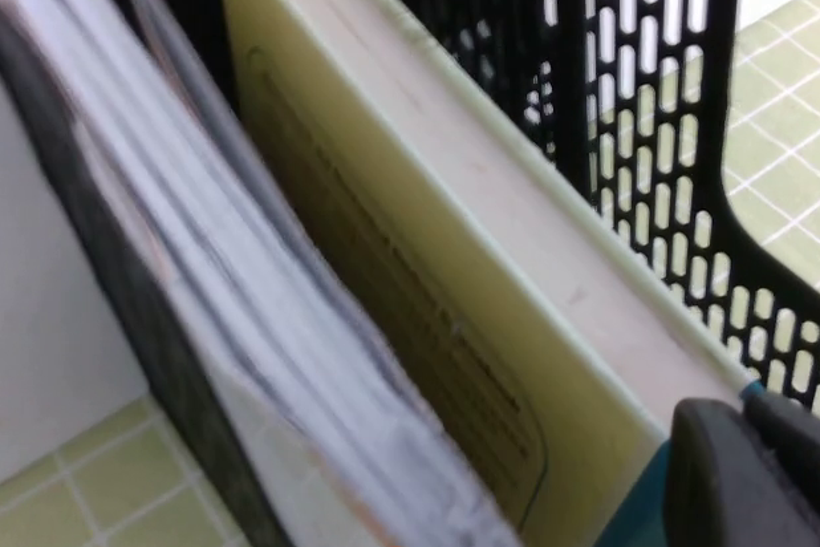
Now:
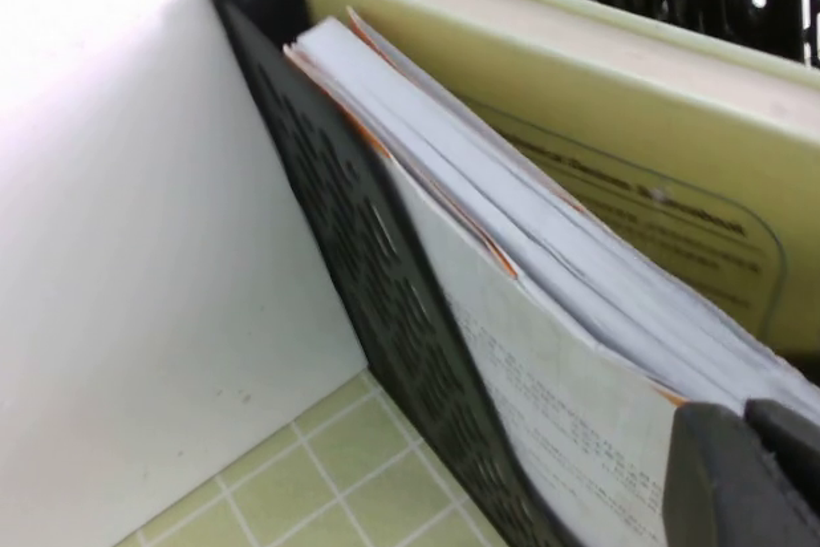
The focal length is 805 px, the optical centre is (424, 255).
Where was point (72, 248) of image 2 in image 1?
out of view
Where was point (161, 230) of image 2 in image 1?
out of view
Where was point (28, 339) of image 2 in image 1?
out of view
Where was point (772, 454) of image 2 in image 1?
on the gripper
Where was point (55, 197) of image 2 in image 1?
out of view
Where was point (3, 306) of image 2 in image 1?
out of view
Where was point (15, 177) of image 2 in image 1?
out of view
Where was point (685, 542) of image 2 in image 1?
on the gripper
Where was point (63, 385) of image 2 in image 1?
out of view
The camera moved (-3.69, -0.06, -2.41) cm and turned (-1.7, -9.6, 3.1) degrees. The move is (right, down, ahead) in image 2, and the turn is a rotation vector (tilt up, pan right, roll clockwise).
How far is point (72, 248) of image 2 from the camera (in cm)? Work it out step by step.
Match in image 1: out of view, so can't triangulate
Depth: about 32.4 cm
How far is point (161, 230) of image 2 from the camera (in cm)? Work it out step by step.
Match in image 1: out of view, so can't triangulate
Depth: about 34.7 cm
